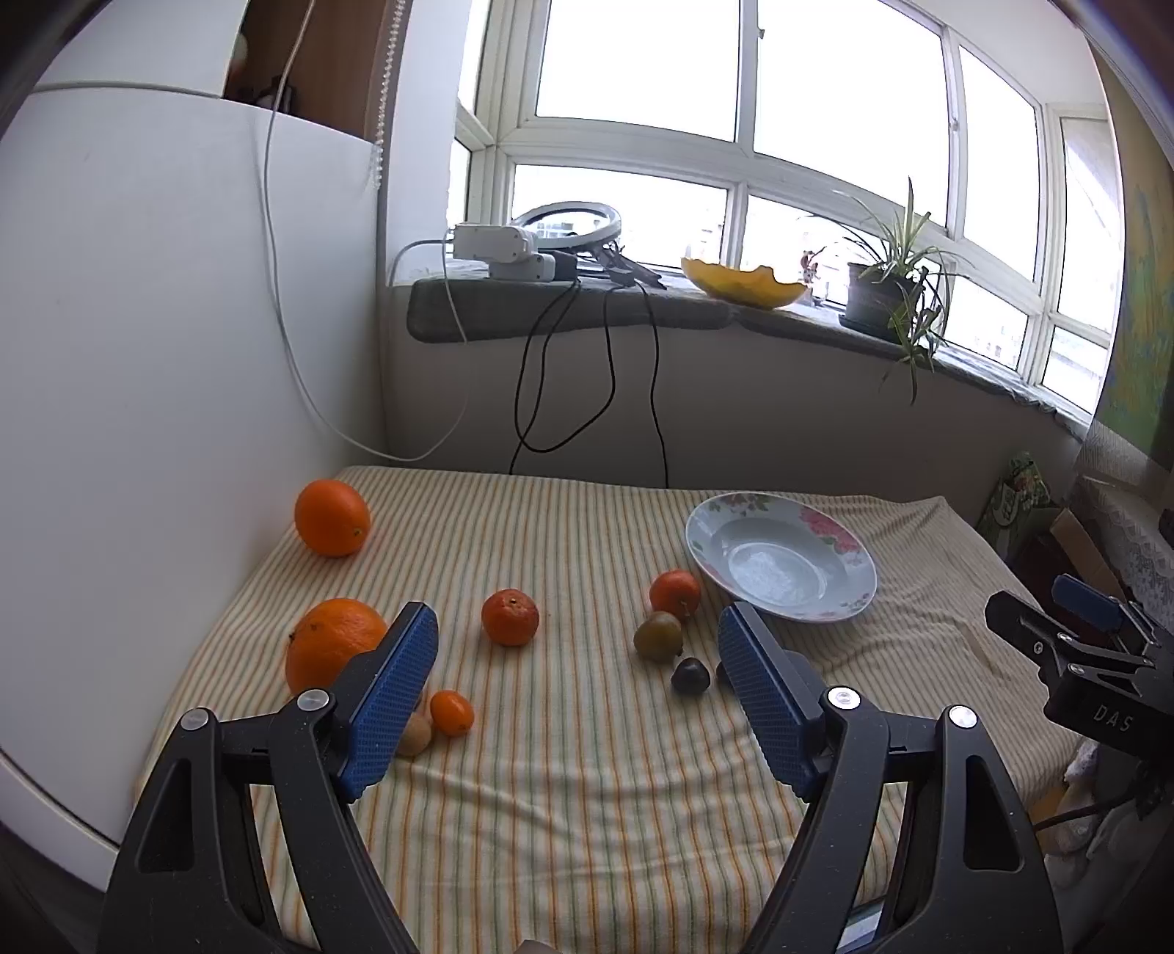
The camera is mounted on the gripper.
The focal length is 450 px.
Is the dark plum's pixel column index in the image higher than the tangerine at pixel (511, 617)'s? yes
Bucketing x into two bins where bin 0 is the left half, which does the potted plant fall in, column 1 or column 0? column 1
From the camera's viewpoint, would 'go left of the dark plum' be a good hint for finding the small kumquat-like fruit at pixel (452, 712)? yes
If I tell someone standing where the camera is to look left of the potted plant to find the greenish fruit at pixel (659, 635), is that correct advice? yes
